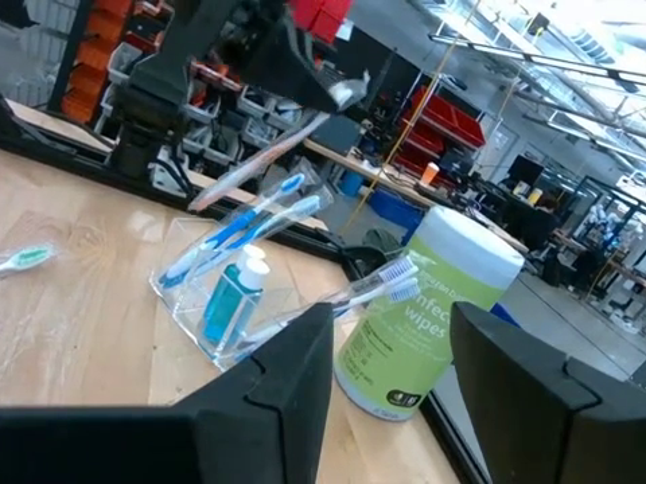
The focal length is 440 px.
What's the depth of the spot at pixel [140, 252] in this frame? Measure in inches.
19.9 inches.
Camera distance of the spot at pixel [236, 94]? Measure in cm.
214.6 centimetres.
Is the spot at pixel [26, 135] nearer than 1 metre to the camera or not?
Yes.
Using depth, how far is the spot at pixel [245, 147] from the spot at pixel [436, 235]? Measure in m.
2.011 metres.
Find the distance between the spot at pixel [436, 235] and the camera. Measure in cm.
39.9 centimetres.
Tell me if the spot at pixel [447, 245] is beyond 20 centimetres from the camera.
Yes.
